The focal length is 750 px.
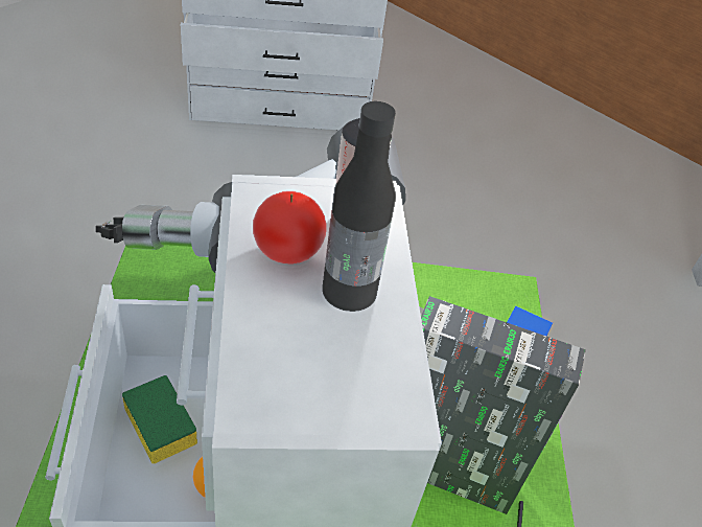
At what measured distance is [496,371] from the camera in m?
0.851

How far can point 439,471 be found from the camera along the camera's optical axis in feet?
3.354

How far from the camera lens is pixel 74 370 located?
100.3 centimetres

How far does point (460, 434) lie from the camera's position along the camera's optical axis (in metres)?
0.952

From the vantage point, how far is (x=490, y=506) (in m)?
1.035

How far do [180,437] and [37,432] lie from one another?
3.623 feet

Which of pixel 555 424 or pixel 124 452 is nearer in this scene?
pixel 555 424

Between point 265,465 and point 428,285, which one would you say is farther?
point 428,285

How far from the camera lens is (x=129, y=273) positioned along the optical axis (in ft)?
4.143

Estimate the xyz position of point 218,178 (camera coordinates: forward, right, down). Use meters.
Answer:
(2.691, -0.475, -0.306)

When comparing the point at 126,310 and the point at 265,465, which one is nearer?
the point at 265,465

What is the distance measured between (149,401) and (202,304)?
0.491 ft

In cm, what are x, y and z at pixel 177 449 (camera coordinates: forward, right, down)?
(101.2, -23.5, 25.1)

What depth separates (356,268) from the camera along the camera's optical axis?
2.456ft

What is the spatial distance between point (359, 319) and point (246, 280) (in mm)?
130

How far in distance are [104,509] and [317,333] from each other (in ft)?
1.361

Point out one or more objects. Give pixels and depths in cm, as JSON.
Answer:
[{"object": "sponge", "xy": [160, 418], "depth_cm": 101.2}, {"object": "box", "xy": [493, 399], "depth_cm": 88.5}, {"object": "bottle", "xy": [361, 214], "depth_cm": 69.8}]

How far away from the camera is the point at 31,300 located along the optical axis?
221.0 cm
